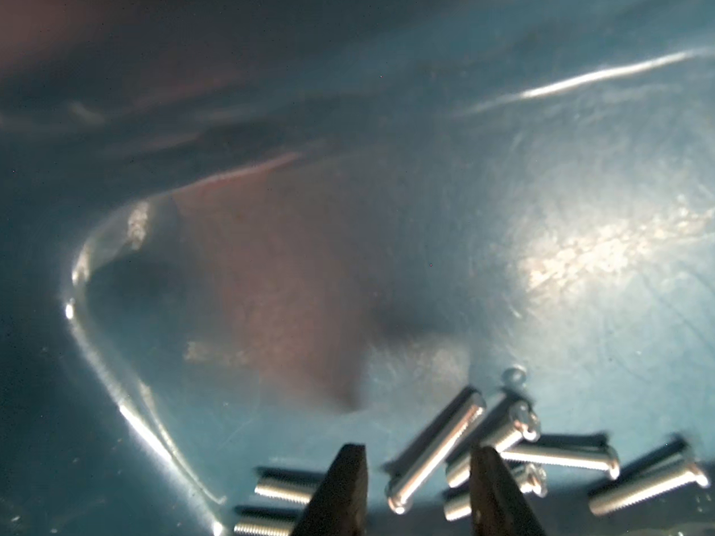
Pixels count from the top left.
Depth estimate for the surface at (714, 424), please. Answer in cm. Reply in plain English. Its depth is about 9.1 cm.
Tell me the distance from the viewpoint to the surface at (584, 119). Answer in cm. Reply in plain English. It's roughly 6.4 cm from the lens.
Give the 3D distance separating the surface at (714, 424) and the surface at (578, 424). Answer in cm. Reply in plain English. Approximately 3.6 cm.
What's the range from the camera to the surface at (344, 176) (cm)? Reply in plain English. 8.0 cm.
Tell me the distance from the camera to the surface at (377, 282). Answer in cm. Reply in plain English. Estimated at 8.9 cm.
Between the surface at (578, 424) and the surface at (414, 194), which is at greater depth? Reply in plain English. That would be the surface at (578, 424).
